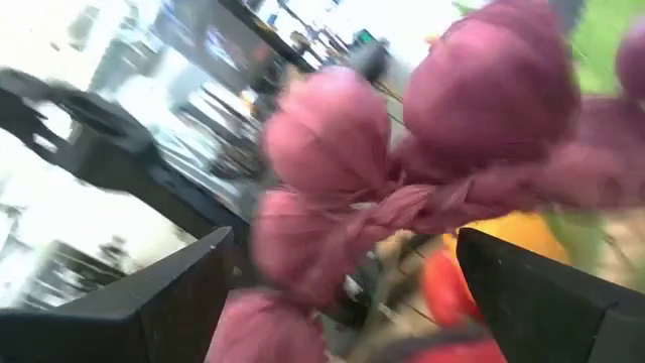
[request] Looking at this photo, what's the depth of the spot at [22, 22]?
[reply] Approx. 2971 mm
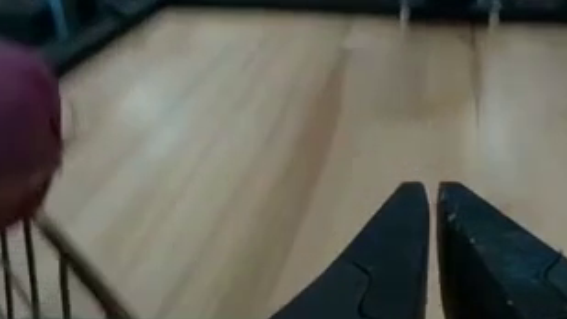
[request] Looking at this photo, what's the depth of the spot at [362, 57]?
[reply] Approx. 612 mm
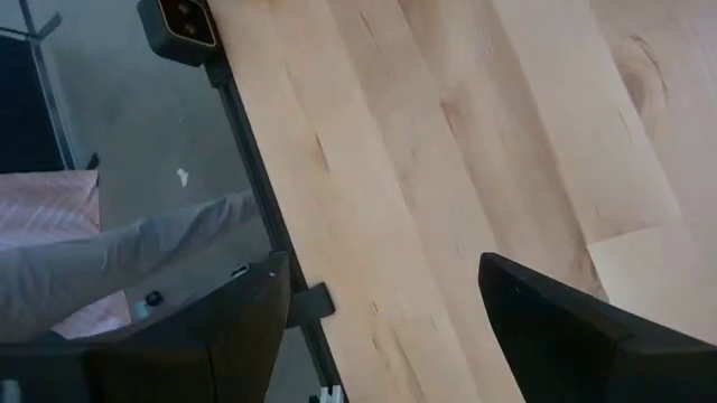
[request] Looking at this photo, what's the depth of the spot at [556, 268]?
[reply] Approx. 213 mm
